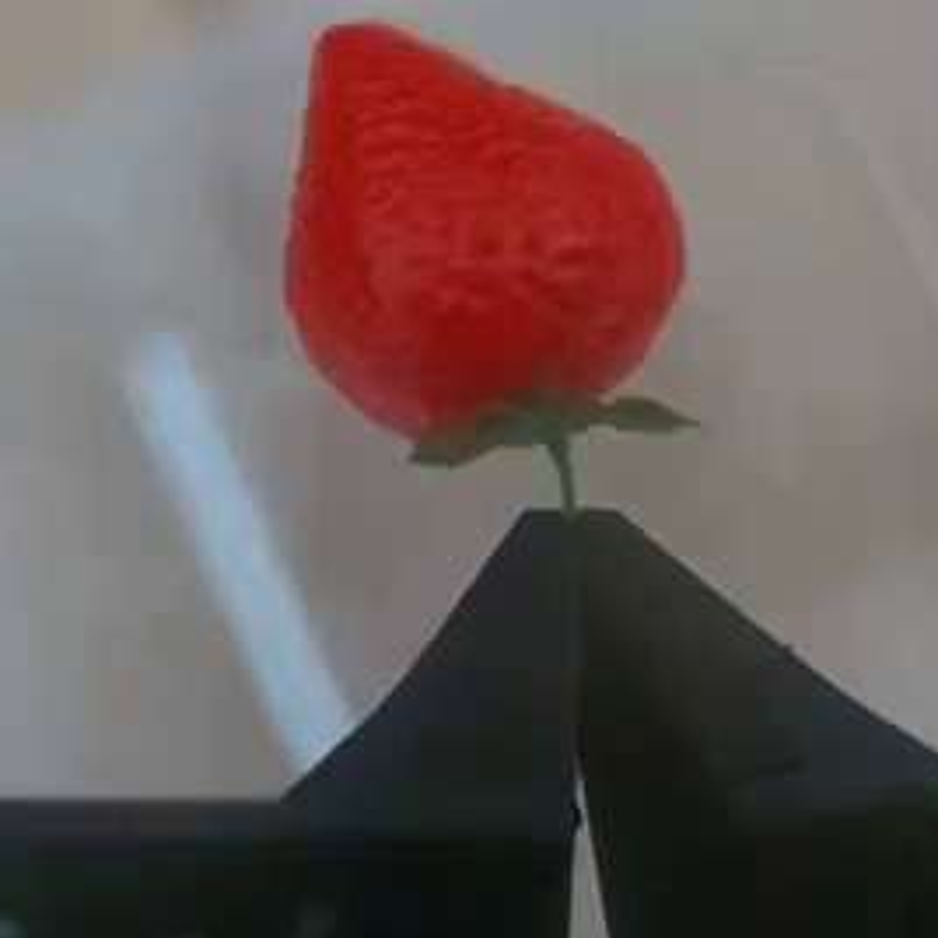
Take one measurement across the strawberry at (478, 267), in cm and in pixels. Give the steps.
True size ~ 3.9 cm
Endpoints: (292, 208), (662, 326)
Apparent size = sqrt((662 - 292)**2 + (326 - 208)**2) = 388 px
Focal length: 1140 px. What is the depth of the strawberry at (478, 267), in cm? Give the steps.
Distance = focal length * true size / apparent size = 1140 * 3.9 / 388 = 11.5 cm
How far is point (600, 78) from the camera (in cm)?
17.1
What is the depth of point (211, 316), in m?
0.179
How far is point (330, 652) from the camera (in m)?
0.178
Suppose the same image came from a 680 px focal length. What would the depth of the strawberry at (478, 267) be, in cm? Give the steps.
Distance = focal length * true size / apparent size = 680 * 3.9 / 388 = 6.8 cm
